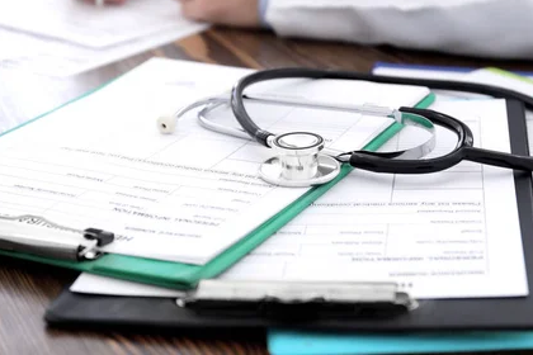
### Find the depth of the stethoscope. No need to be exact.
65 cm.

### I want to know how far the spot at pixel column 454, row 255 is from the camera. No need to be exact.
59 cm.

### what depth is the black clipboard @ column 406, row 321 at
No need to be exact.
55 cm.

### For this image, determine the depth of the paper on table @ column 400, row 226. No need to be exact.
62 cm.

### How far is the black clipboard @ column 406, row 321 to the paper on table @ column 400, row 226? No need to be exact.
8 cm.

### Work out how far the stethoscope tubing is from the camera's viewpoint. No need to be exact.
71 cm.

### Is the gap between the camera and the spot at pixel column 128, row 200 smaller than 100 cm? True or false?
True.

### Depth of the spot at pixel column 340, row 166 from the viewer? No need to be exact.
66 cm.

